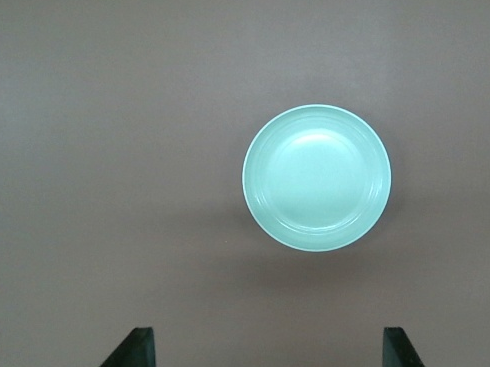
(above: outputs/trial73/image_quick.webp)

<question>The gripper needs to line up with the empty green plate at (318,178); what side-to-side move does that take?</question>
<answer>right: 4.3 cm</answer>
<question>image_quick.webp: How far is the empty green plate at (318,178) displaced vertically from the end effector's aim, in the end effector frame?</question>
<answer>up: 4.5 cm</answer>
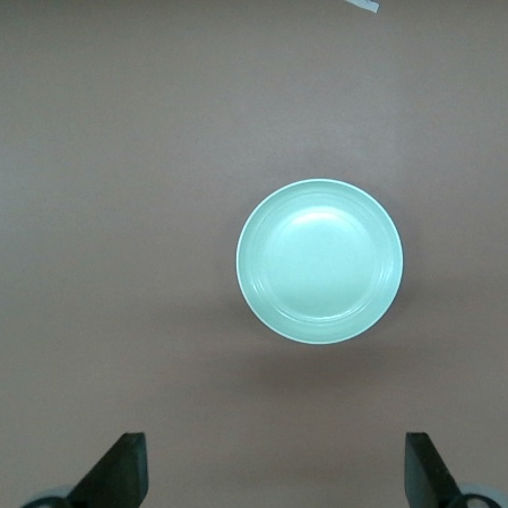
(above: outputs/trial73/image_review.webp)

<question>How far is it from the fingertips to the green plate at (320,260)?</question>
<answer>38.2 cm</answer>
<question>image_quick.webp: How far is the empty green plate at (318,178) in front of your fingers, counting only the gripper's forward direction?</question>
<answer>37.3 cm</answer>
